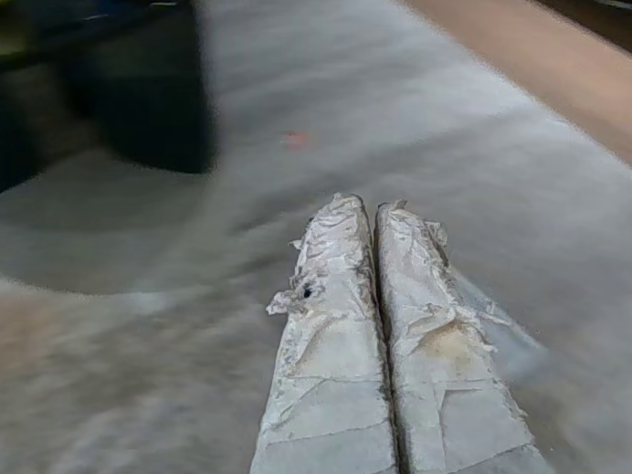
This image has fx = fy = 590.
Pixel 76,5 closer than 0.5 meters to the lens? No.
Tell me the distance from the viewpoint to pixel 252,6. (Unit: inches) Roughly 66.0 inches.
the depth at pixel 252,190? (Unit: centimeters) Roughly 110.5 centimeters.
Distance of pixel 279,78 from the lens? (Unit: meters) Roughly 1.389 meters.
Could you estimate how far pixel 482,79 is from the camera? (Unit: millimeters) Roughly 1324 millimeters.
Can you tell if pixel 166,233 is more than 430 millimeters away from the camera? Yes.
